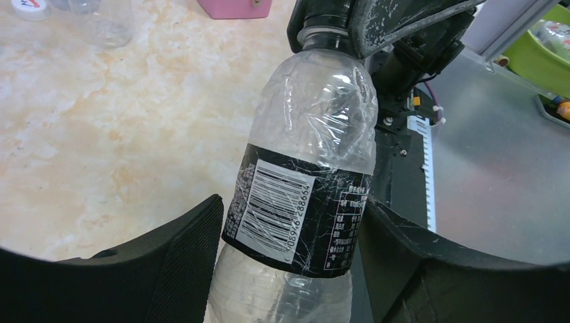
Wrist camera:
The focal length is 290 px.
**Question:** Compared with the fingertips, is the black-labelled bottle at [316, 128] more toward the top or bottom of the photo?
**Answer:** Top.

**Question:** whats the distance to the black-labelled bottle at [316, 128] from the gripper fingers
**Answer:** 2.2 inches.

